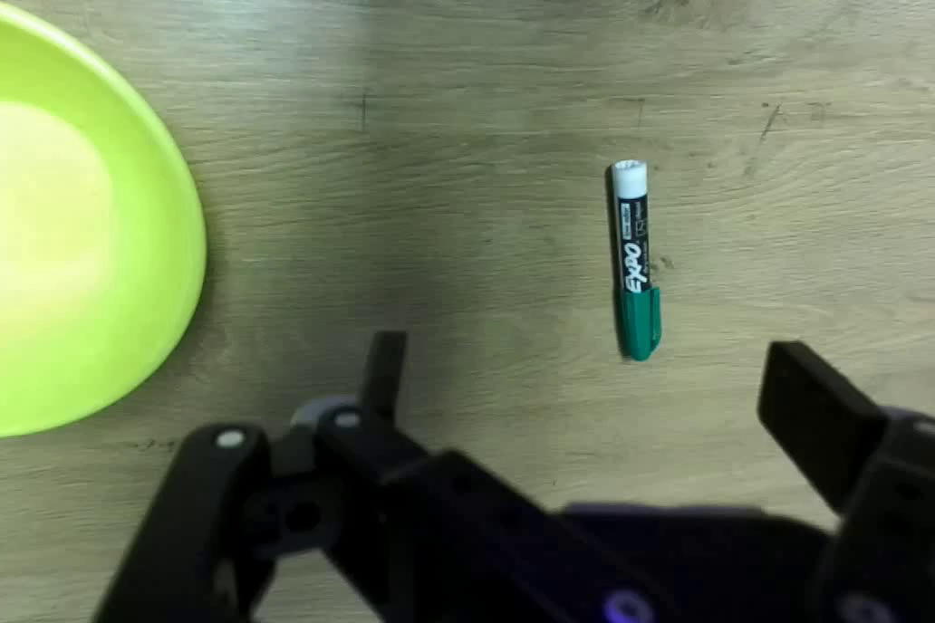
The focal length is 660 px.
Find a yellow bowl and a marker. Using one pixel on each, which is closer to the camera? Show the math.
Yellow bowl: at (33, 223), depth ≈ 30.9 cm
Marker: at (641, 331), depth ≈ 39.1 cm
Compare the depths: 30.9 < 39.1
Closer to the camera: yellow bowl
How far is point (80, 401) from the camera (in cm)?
29.0
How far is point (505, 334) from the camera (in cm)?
39.4
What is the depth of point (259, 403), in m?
0.373
